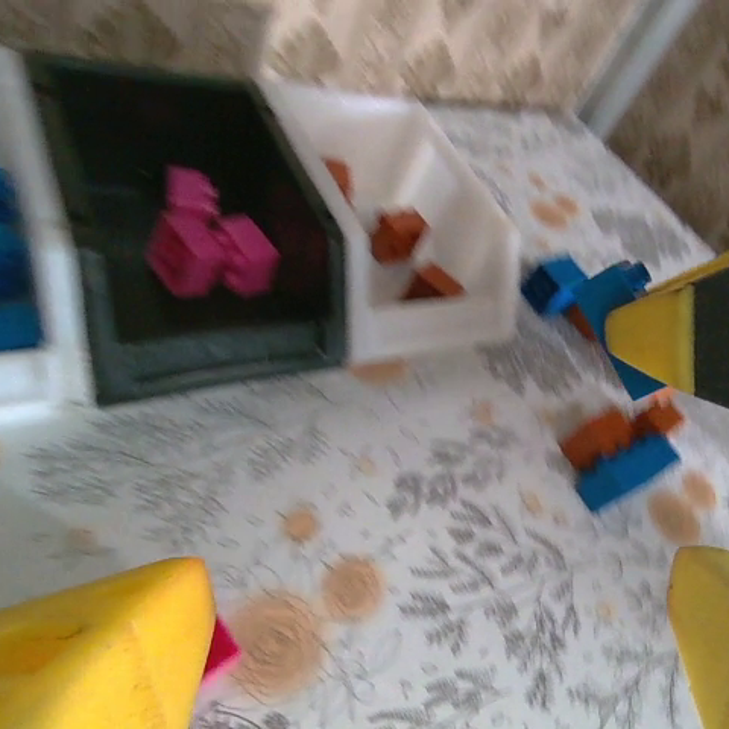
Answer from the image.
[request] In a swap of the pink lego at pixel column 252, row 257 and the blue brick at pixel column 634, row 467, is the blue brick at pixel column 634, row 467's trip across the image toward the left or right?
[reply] left
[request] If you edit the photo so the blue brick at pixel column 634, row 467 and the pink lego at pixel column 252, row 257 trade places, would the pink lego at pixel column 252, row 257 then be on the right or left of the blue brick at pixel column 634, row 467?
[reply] right
